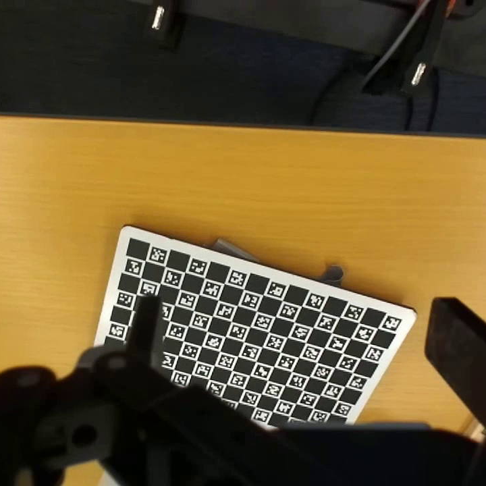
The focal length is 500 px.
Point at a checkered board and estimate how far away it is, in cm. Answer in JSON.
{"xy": [278, 339], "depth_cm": 50.6}
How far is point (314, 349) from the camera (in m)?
0.507
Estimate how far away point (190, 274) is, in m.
0.481
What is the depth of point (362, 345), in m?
0.500
